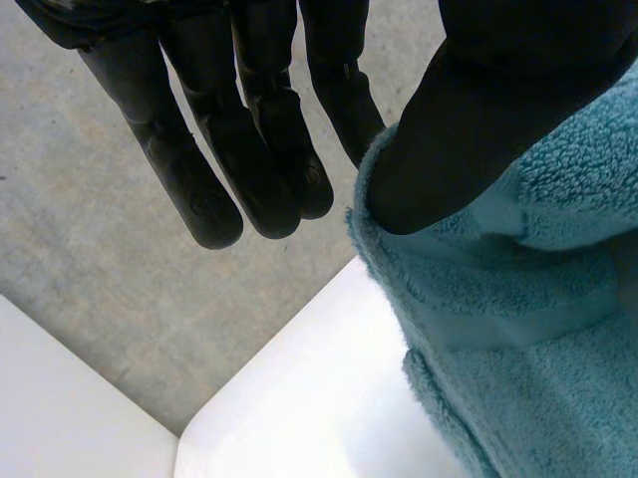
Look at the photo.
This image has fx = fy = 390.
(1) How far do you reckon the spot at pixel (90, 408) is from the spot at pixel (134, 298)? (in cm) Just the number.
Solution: 17.2
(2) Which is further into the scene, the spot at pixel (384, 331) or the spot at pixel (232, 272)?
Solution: spot at pixel (232, 272)
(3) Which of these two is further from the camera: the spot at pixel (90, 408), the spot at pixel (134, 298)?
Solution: spot at pixel (134, 298)
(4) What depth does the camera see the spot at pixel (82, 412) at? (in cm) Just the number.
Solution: 51.6
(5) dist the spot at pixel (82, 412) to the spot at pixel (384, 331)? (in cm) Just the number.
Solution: 41.4
